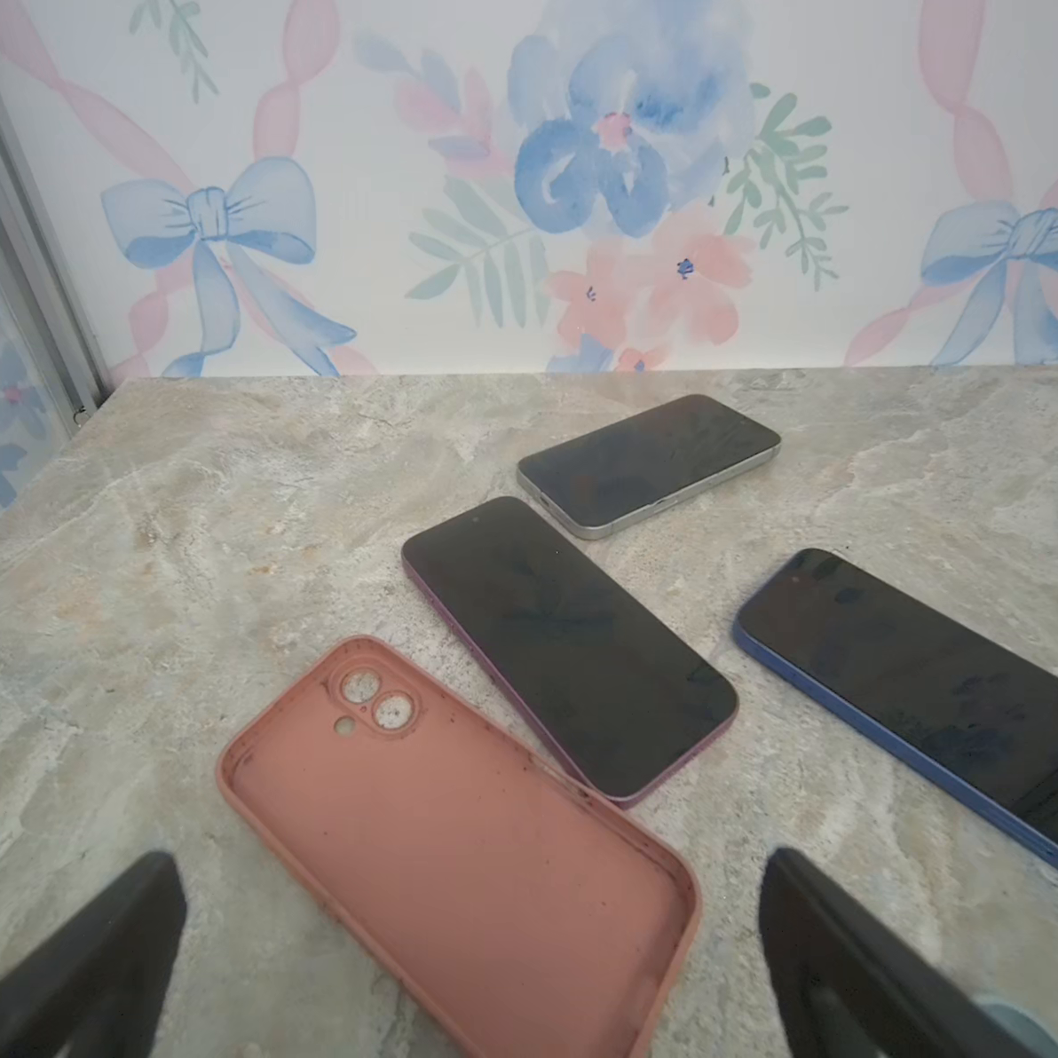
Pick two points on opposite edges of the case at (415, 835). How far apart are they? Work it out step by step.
True size ≈ 15.3 cm
Edge pixels: (257, 718), (657, 1015)
Size in the image = √((657 - 257)² + (1015 - 718)²) = 498 px
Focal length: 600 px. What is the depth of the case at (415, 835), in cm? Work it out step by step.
Depth = focal length × true size / size in the image = 600 × 15.3 / 498 = 18.4 cm
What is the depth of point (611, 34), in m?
0.354
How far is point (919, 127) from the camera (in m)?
0.383
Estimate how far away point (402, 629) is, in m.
0.261
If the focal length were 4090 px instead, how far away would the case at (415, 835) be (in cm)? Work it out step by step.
Depth = focal length × true size / size in the image = 4090 × 15.3 / 498 = 125.7 cm
